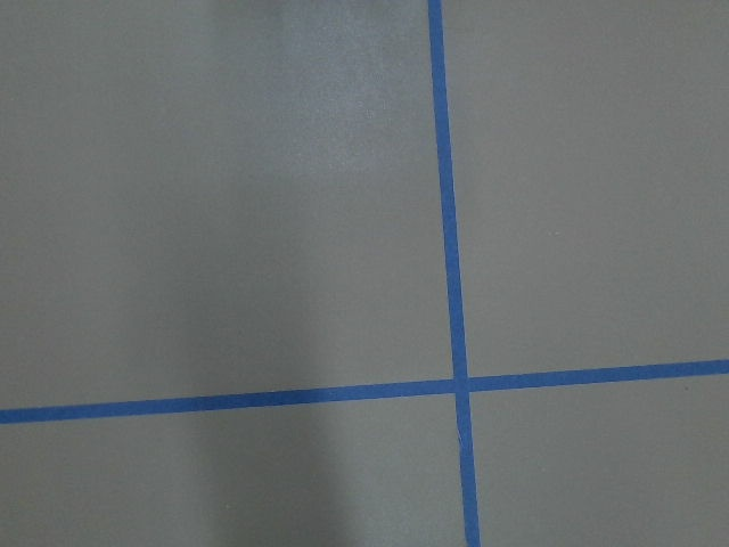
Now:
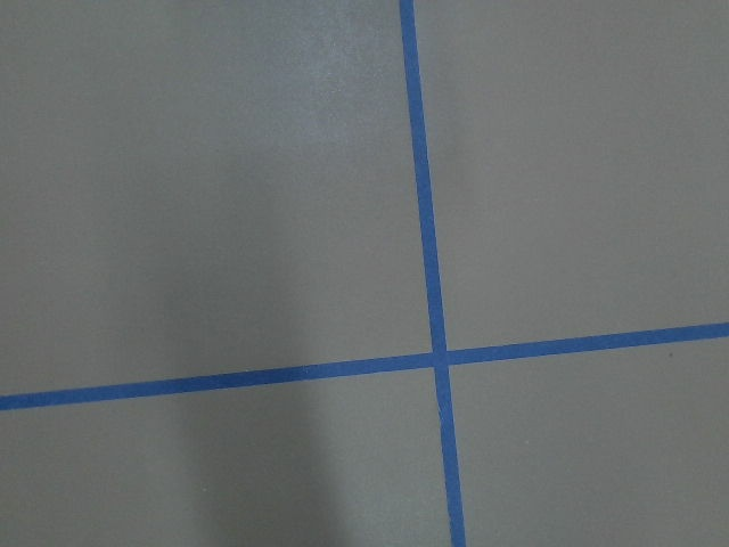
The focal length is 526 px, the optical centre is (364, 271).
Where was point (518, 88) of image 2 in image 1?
[543, 124]
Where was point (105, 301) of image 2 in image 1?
[136, 318]
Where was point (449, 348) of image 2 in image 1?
[470, 375]
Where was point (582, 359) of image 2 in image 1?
[600, 390]
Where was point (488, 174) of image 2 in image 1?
[511, 207]
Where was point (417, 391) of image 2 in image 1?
[437, 416]
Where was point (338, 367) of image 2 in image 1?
[361, 390]
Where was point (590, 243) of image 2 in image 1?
[610, 276]
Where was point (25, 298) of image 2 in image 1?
[59, 313]
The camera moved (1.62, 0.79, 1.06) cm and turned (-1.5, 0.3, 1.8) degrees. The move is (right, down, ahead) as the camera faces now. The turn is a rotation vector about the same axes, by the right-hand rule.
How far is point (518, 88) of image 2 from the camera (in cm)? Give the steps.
Same point in image 1: (543, 124)
Lens distortion: small
Corrected for the turn = (543, 124) rotated by (1.5, -0.3, -1.8) degrees = (536, 104)
Disparity in x = 536 - 518 = 18 px
Pixels from centre = 536 - 364 = 172 px
Depth = (focal length × move right - pixels from centre × move ahead) / disparity = (526 × 1.62 - 172 × 1.06) / 18 = (852.12 - 182.32) / 18 = 669.8 / 18 = 37.2 cm
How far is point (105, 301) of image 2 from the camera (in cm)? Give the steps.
Same point in image 1: (136, 318)
Lens distortion: small
Corrected for the turn = (136, 318) rotated by (1.5, -0.3, -1.8) degrees = (135, 311)
Disparity in x = 135 - 105 = 30 px
Pixels from centre = 135 - 364 = -229 px
Depth = (focal length × move right - pixels from centre × move ahead) / disparity = (526 × 1.62 - (-229) × 1.06) / 30 = (852.12 - (-242.74)) / 30 = 1094.86 / 30 = 36.5 cm
